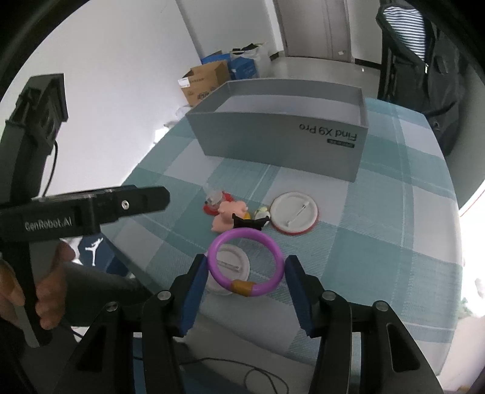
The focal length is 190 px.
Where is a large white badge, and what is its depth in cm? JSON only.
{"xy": [295, 212], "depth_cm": 15.4}
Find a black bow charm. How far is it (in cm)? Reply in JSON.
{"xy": [250, 223], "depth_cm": 13.9}
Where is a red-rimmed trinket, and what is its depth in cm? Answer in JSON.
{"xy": [217, 202], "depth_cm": 16.6}
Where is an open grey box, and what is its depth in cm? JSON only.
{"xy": [273, 142], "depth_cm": 16.7}
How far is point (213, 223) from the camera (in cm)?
15.9
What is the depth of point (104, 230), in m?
0.206
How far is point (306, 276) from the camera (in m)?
0.090
